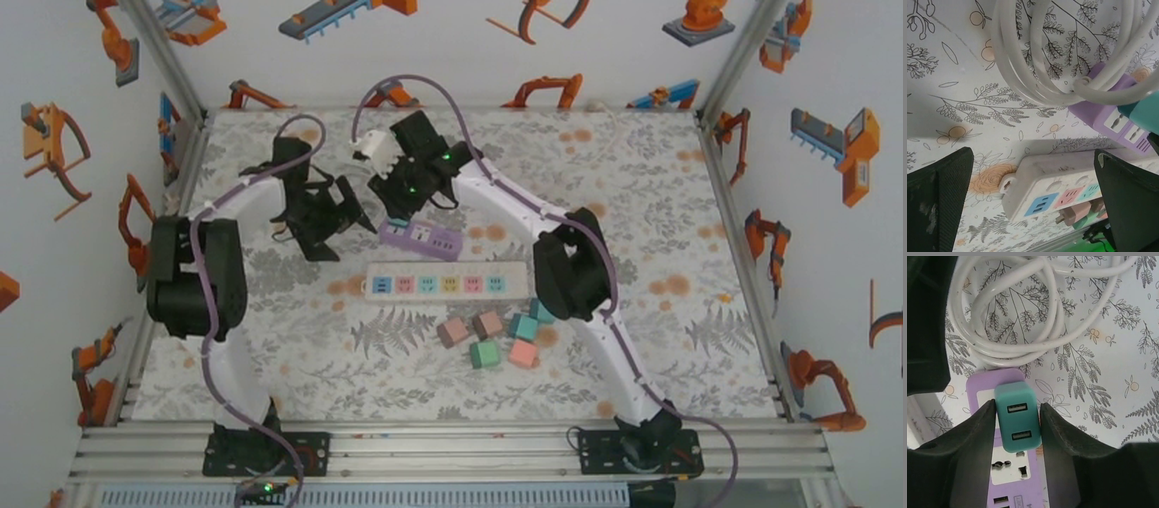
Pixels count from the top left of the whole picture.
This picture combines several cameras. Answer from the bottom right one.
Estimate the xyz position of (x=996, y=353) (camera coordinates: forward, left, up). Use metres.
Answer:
(0.183, 0.030, 0.023)

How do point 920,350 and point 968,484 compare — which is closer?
point 968,484

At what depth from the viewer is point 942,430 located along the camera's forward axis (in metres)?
0.216

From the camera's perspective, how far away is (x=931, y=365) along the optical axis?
12.8 centimetres

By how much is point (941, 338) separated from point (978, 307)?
8.0cm

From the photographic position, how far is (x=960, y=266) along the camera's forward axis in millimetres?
194

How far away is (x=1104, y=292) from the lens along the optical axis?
0.202 meters

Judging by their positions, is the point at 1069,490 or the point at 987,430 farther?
the point at 987,430

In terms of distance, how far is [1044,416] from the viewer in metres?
0.121

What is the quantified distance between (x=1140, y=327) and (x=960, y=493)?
0.208m

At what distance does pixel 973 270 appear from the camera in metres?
0.196

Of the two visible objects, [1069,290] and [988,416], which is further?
[1069,290]

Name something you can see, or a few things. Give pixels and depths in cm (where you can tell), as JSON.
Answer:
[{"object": "teal plug", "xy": [1016, 423], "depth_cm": 14.0}, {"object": "coiled white cable", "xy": [1007, 354]}, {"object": "purple socket strip", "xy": [1007, 486], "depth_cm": 19.5}]

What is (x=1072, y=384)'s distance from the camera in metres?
0.215

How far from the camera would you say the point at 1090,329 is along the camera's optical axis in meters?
0.209

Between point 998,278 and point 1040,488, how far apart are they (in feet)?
0.629

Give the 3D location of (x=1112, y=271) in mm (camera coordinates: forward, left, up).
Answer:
(196, -69, 97)

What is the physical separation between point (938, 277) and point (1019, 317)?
0.121 metres
